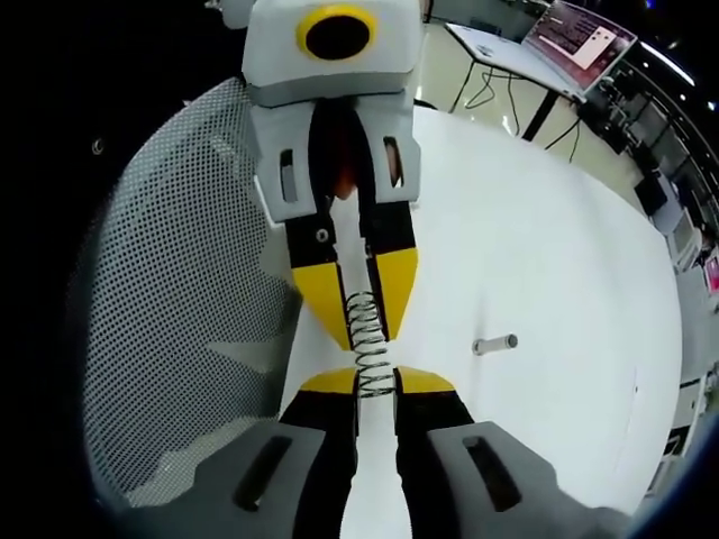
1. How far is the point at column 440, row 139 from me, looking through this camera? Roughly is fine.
roughly 33 centimeters
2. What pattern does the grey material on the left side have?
A fine mesh of small holes
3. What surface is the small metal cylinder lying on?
A white tabletop
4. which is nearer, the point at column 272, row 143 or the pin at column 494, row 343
the point at column 272, row 143
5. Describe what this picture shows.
Two grippers with yellow-tipped fingers hold a coiled metal spring between them above a white table, with a small metal cylinder lying nearby and a laptop on another table in the background.
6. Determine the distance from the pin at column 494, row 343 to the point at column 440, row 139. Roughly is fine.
roughly 31 centimeters
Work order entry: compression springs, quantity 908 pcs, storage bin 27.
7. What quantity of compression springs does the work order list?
908 pcs
